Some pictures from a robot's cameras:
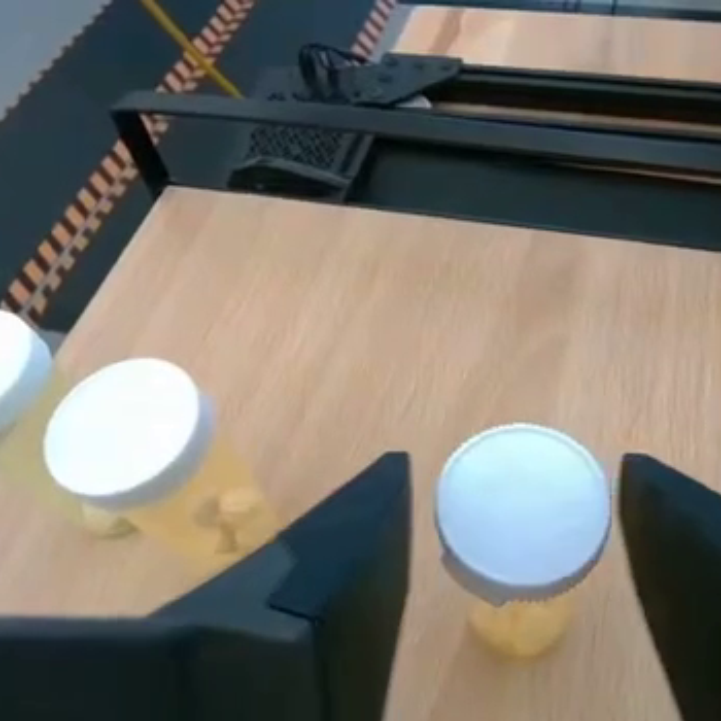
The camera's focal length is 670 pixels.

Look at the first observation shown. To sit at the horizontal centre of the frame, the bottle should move right.
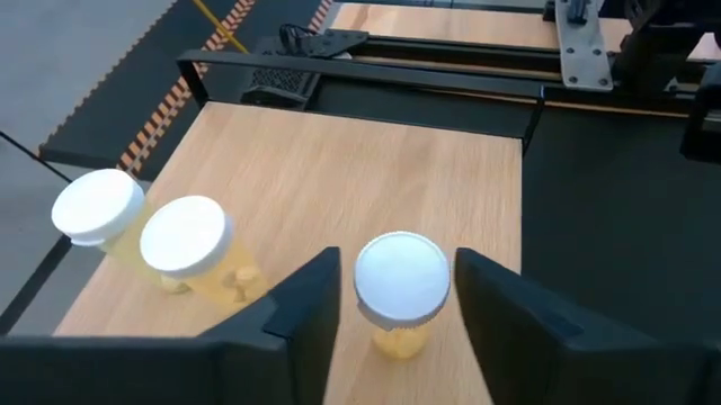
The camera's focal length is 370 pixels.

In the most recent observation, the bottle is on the left.
